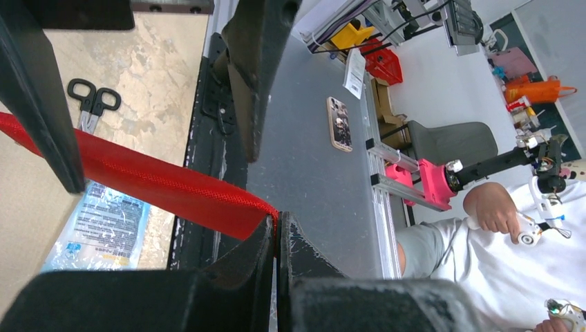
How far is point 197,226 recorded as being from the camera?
0.446m

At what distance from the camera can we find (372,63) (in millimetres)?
2868

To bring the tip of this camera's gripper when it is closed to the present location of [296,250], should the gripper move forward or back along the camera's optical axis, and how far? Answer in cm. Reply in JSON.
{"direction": "back", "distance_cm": 5.2}

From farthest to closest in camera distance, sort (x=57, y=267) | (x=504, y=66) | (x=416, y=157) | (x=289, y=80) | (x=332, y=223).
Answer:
(x=504, y=66)
(x=416, y=157)
(x=289, y=80)
(x=332, y=223)
(x=57, y=267)

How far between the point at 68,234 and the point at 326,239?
43.9cm

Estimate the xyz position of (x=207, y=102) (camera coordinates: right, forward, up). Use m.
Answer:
(-0.161, 0.531, 0.120)

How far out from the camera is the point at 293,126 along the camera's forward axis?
2.207 ft

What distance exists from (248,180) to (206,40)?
300 mm

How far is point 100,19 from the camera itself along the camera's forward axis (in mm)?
140

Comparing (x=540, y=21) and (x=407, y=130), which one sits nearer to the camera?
(x=407, y=130)

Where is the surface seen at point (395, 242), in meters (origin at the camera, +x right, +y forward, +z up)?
(0.265, 0.800, -0.198)

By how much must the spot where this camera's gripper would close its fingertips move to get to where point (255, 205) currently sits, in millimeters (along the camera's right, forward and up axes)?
(-13, -4, 7)

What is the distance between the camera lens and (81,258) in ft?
1.090

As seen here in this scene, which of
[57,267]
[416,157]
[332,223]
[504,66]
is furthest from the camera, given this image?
[504,66]

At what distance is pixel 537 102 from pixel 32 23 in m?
2.986

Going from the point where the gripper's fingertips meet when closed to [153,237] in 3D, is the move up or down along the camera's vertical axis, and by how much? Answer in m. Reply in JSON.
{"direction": "down", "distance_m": 0.068}

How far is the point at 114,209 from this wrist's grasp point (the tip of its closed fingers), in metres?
0.309

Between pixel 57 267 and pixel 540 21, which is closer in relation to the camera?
pixel 57 267

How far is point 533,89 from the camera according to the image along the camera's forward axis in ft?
7.549

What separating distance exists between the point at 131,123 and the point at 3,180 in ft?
0.521

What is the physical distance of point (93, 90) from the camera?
0.409 meters

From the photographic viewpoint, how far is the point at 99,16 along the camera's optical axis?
138 millimetres

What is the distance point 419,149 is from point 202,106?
2.009 meters

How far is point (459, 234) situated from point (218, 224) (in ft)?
3.330

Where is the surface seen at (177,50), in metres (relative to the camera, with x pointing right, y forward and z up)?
(-0.217, 0.535, 0.214)

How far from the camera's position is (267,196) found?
55.4 cm

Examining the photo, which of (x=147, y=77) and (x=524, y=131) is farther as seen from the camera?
(x=524, y=131)
